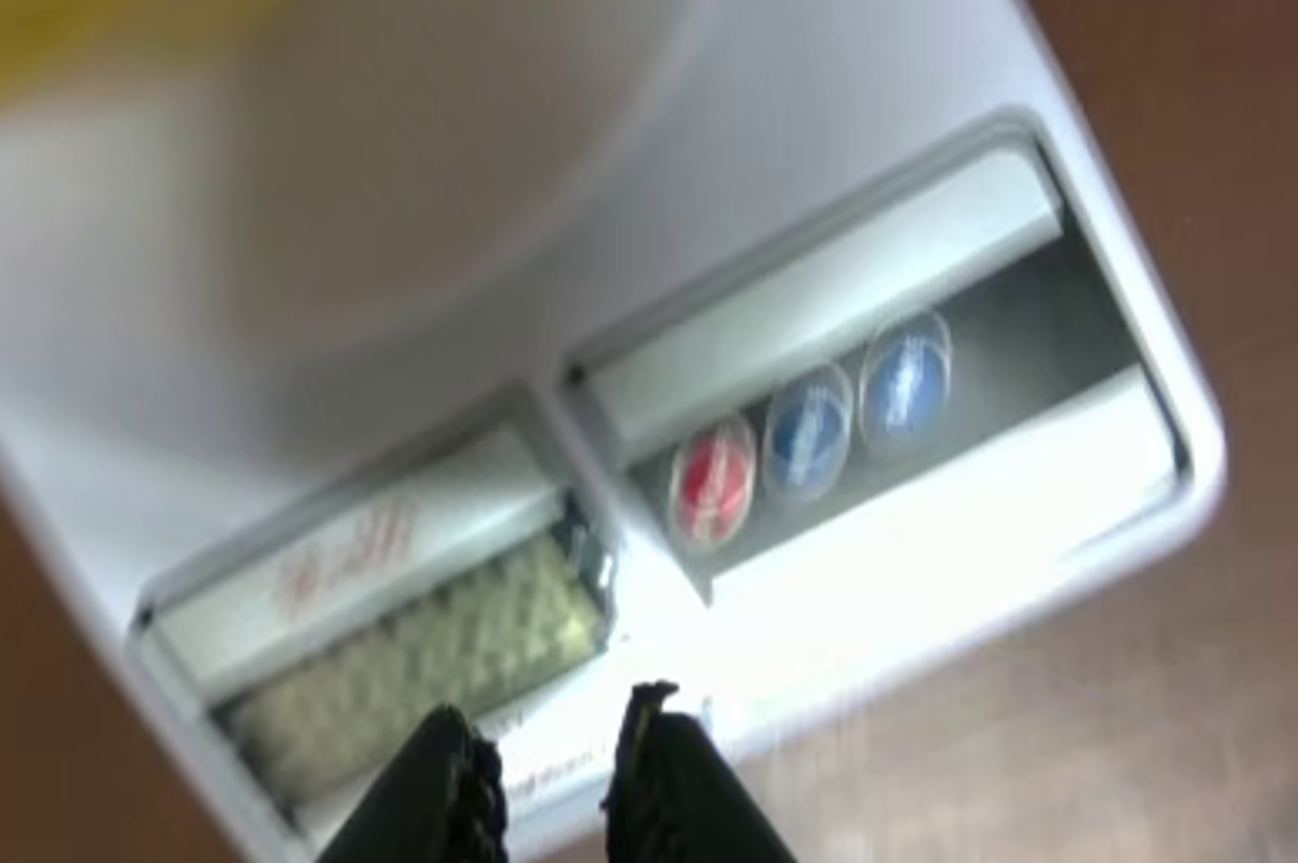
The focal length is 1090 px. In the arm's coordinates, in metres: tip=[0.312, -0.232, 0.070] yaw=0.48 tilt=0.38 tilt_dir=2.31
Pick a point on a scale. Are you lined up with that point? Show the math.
Scale: at (546, 342)
Spot straight below the gripper: (594, 596)
Offset right in the picture: about -0.006 m
Offset up in the picture: about 0.036 m
Picture right, in the arm's axes = (cos(yaw), sin(yaw)) = (cos(0.48), sin(0.48)) = (0.887, 0.462)
Picture up, in the arm's axes = (-sin(yaw), cos(yaw)) = (-0.462, 0.887)
Move = offset right * picture right + offset up * picture up = -0.006 * (0.887, 0.462) + 0.036 * (-0.462, 0.887) = (-0.022, 0.029) m
Target = tip + move = (0.312, -0.232) + (-0.022, 0.029) = (0.290, -0.203) m
Distance to move = sqrt((-0.022)^2 + 0.029^2) = 0.036 m
Lined up (within 0.02 m)? 0.036 >= 0.02, so no
